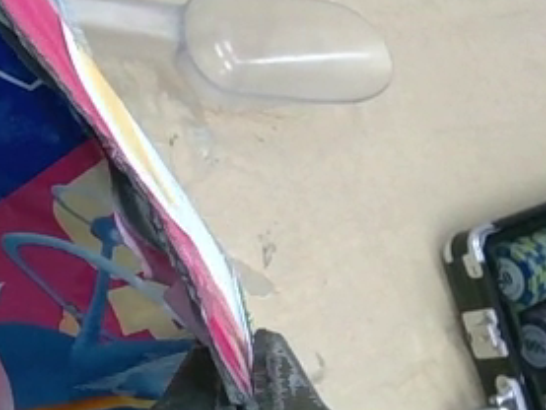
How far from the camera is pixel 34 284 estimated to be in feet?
0.490

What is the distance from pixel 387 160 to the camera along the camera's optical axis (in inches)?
20.28

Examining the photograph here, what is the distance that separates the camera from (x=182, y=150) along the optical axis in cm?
45.1

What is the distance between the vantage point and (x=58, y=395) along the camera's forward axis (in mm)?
155

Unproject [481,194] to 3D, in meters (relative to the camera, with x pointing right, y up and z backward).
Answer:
(0.132, 0.006, -0.548)

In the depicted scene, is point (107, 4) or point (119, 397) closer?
point (119, 397)

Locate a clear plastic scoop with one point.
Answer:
[274,50]

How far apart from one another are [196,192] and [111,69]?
0.076 m

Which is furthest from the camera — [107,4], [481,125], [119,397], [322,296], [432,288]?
[481,125]

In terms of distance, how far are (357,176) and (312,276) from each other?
6.9cm

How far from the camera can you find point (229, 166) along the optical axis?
1.516 feet

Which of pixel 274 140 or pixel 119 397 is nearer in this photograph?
pixel 119 397

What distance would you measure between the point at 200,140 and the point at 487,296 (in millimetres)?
185

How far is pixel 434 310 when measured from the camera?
0.511 m

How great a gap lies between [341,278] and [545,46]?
245 mm

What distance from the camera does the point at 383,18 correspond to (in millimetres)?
536

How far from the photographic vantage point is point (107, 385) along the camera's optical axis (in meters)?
0.148

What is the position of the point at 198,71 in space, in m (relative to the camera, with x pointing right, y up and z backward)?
(-0.039, 0.067, -0.440)
